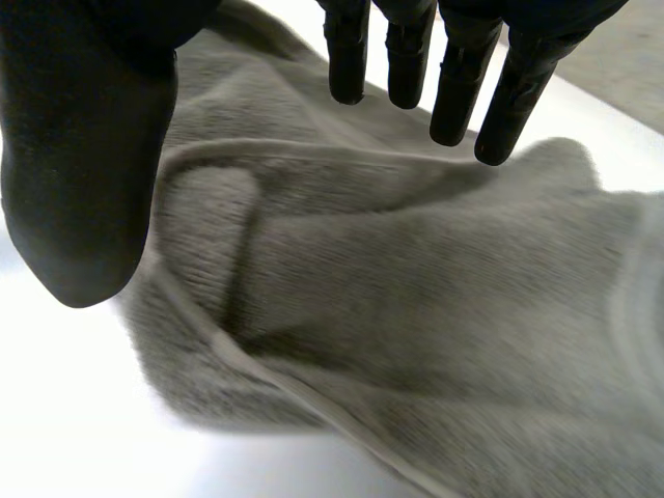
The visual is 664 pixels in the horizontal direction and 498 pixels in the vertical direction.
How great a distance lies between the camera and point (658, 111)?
2.014 ft

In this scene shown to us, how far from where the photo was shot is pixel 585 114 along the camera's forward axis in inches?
23.74

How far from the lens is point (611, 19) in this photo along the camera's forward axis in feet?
2.13
